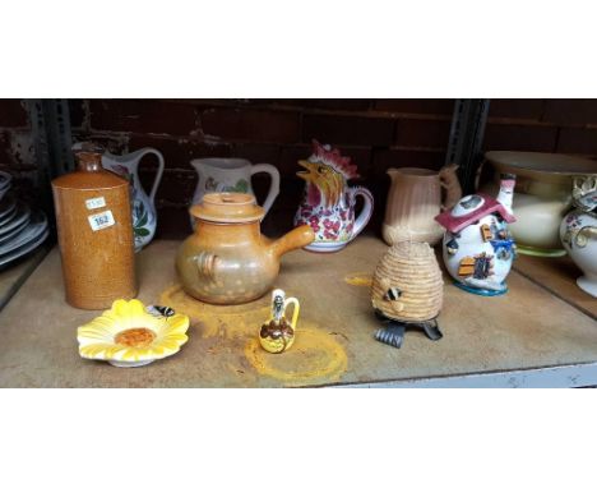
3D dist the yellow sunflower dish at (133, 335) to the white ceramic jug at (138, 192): 34.4 cm
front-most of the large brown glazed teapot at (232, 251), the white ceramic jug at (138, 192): the large brown glazed teapot
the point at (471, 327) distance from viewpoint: 104.0 cm
